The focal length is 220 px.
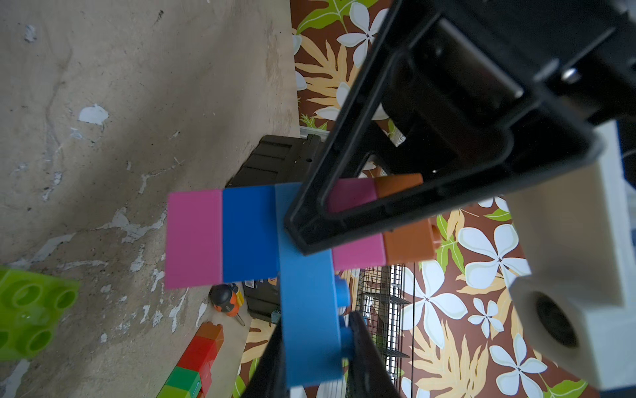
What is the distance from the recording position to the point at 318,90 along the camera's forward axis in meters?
0.711

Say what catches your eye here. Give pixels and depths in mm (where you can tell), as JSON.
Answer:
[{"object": "loose lime brick", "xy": [31, 310]}, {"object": "light-blue bridge", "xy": [306, 310], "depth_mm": 75}]

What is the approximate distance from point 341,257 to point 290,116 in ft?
1.992

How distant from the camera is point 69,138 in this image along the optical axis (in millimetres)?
133

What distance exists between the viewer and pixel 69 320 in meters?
0.150

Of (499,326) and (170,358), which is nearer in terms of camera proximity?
(170,358)

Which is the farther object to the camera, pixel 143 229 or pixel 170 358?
pixel 170 358

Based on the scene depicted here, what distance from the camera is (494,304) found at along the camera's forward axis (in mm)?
681

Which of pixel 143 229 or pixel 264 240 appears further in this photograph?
pixel 143 229

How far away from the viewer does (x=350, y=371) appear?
0.085 metres

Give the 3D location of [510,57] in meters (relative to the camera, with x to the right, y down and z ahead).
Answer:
(0.048, -0.032, 0.055)

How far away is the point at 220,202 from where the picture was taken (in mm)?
81

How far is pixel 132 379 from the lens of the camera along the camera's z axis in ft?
0.703

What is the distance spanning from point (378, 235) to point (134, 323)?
0.247m

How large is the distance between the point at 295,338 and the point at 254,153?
14.10 inches

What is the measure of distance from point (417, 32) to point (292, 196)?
0.198ft

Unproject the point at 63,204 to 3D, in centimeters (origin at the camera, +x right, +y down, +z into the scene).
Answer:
(-15.4, 0.4, 13.6)

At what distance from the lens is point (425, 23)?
0.062 m
